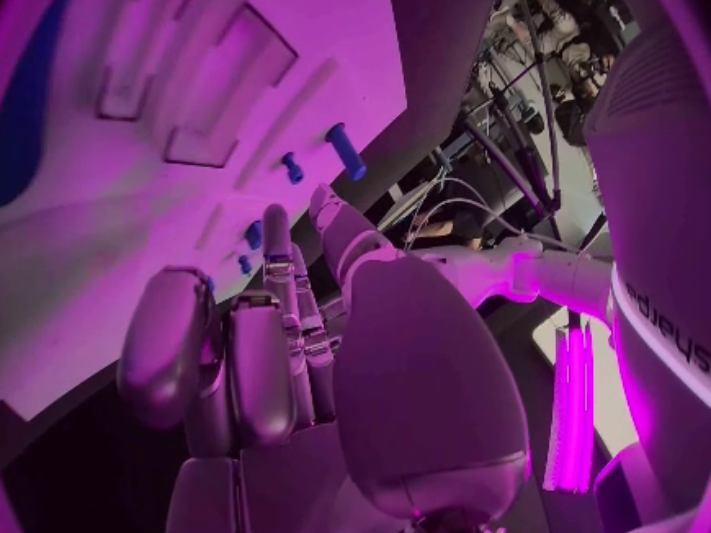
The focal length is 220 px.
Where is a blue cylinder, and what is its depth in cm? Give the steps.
Location: (350, 161)
Endpoints: (333, 128), (362, 175)
Apparent size = √((362 - 333)² + (175 - 128)²) = 55 px
True size ≈ 4.5 cm
Depth = focal length · true size / apparent size = 220 · 4.5 / 55 = 18.0 cm
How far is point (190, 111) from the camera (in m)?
0.068
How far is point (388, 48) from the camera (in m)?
0.136
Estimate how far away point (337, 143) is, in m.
0.181
